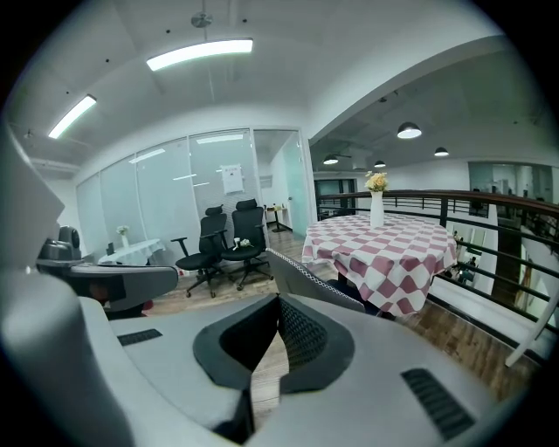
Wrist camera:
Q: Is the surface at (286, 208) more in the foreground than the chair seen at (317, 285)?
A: no
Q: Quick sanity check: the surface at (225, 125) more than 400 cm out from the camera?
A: no
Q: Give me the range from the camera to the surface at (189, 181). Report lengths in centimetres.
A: Looks like 184.1 cm.
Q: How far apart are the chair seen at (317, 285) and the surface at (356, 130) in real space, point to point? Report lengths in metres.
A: It's about 5.792 m.
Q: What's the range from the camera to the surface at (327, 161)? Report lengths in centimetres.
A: Somewhere near 429.4 cm.
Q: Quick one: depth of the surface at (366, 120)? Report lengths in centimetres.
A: Roughly 309.3 cm from the viewpoint.
